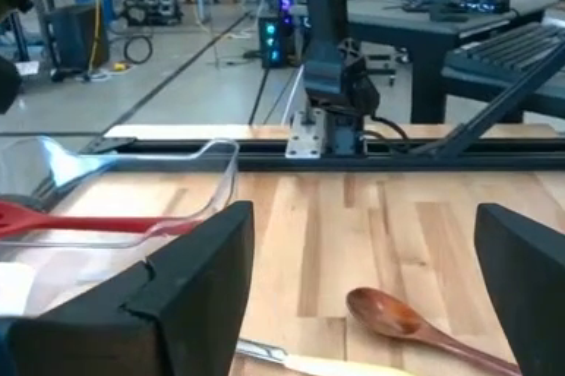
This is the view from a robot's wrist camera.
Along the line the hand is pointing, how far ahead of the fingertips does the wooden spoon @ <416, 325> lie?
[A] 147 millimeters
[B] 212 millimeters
B
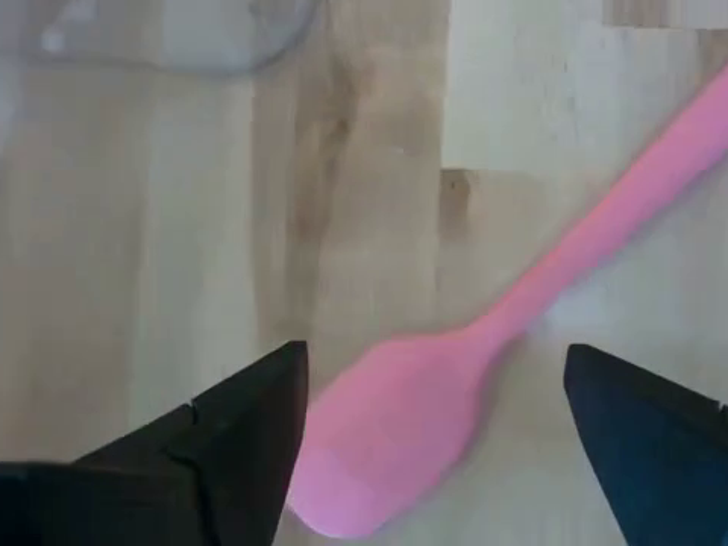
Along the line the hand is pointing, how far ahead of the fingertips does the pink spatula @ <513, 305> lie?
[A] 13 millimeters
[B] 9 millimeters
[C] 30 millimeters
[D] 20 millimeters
C
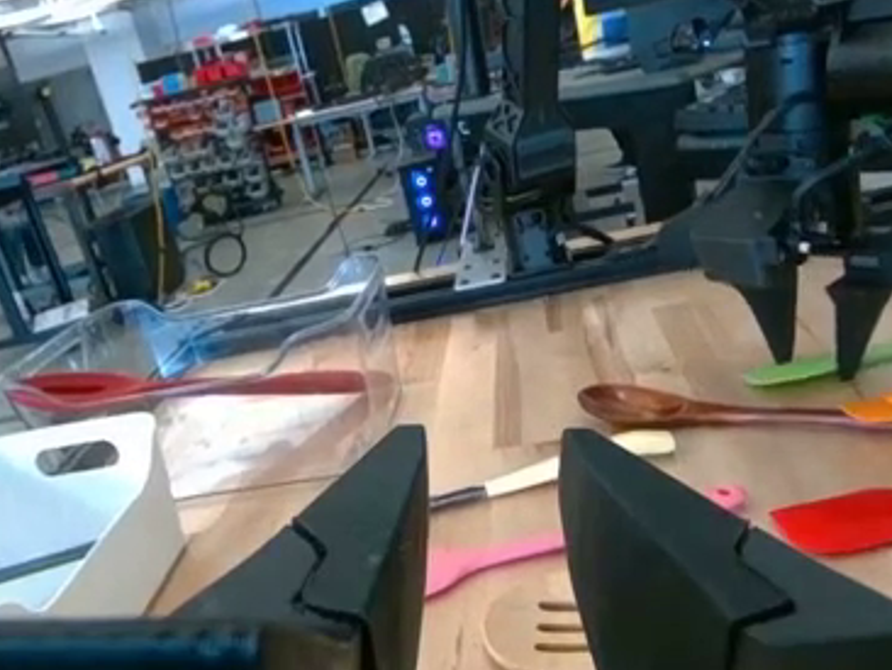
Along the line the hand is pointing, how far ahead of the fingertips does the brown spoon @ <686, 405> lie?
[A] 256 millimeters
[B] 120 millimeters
A
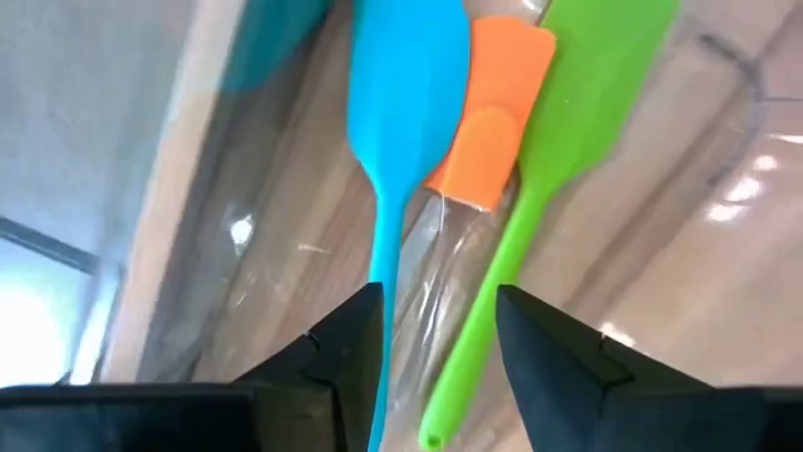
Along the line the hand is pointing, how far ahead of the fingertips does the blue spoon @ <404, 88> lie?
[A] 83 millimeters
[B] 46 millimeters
B
